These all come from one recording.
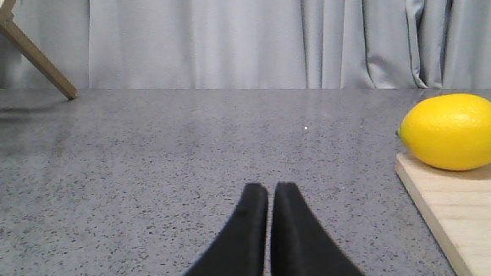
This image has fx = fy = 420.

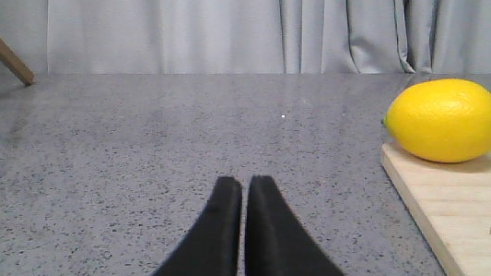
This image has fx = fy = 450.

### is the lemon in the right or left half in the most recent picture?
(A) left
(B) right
B

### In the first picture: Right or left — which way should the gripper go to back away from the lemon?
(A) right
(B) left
B

